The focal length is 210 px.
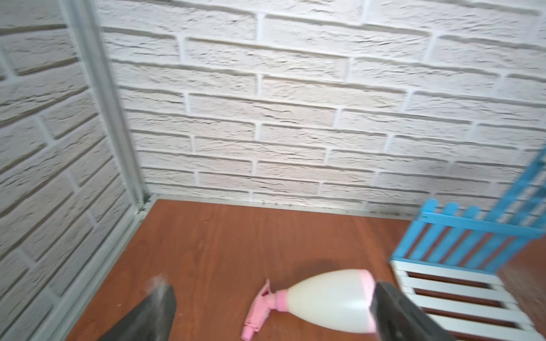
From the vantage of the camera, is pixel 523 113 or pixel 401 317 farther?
pixel 523 113

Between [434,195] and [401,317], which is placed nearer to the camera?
[401,317]

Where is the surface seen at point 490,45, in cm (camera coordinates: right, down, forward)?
(40.2, -21.6, 38.7)

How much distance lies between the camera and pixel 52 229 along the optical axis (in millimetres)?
356

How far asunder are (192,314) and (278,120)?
37.4cm

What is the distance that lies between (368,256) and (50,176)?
0.600m

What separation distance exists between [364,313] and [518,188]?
1.170 feet

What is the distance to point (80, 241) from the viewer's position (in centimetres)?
41.5

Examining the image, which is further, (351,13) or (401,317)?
(351,13)

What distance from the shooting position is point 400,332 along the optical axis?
0.077 metres

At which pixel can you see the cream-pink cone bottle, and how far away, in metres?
(332, 300), 0.319 metres

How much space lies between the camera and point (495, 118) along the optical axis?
1.502 ft

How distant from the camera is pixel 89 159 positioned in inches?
16.43

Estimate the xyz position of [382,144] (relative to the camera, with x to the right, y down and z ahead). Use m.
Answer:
(0.258, -0.057, 0.497)

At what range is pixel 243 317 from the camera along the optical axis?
354mm

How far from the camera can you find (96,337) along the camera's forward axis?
31.8 centimetres

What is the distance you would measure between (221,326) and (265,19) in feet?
1.606

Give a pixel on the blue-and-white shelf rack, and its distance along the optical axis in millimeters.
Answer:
[453, 287], 412 millimeters

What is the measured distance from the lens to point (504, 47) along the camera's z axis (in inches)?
15.29
